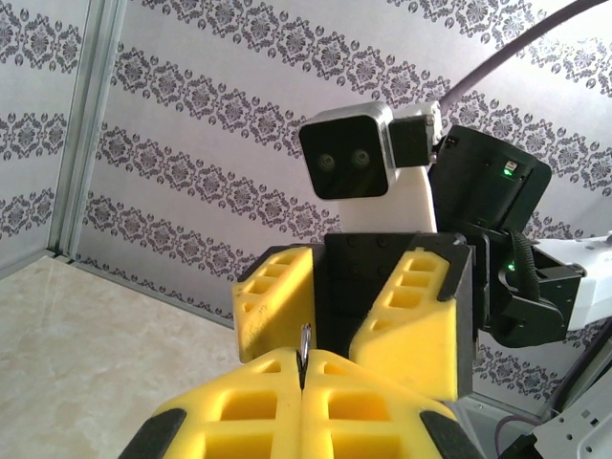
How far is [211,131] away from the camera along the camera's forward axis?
64.3cm

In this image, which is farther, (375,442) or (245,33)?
(245,33)

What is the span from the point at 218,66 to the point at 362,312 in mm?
545

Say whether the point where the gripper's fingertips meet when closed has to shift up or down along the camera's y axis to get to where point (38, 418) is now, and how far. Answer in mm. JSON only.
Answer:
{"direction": "down", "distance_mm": 162}

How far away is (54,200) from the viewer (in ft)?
2.196

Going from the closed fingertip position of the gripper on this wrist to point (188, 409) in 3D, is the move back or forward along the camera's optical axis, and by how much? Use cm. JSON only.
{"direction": "back", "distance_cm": 2.9}

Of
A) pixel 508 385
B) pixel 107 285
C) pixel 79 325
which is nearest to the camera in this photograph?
pixel 79 325

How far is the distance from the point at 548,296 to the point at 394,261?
145mm

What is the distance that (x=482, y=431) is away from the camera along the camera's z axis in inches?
25.70

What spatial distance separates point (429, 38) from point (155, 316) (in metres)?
0.613

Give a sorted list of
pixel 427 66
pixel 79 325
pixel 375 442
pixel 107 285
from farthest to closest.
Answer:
pixel 107 285 → pixel 427 66 → pixel 79 325 → pixel 375 442

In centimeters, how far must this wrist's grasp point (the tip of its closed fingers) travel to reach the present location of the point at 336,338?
10.9

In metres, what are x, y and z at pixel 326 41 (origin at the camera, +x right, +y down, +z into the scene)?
(0.042, -0.298, 0.584)

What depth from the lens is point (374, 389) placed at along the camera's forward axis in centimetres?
7.2

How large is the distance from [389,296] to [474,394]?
0.749m

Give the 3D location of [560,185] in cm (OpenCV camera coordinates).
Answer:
(43.6, -7.8, 62.1)

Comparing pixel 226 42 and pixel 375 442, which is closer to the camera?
pixel 375 442

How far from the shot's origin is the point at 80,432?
1.300ft

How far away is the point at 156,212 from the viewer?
0.698 m

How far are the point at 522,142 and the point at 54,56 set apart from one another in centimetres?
73.3

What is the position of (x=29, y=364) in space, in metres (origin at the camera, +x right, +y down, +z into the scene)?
(-0.324, 0.158, 0.446)

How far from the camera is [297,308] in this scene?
0.166 metres

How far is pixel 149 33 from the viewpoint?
603 mm

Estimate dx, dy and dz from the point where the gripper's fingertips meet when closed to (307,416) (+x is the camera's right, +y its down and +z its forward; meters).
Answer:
(0.001, -0.003, -0.031)

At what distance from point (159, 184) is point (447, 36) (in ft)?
1.753

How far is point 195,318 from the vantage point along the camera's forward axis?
64.2 centimetres

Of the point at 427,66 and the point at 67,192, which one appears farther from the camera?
the point at 67,192
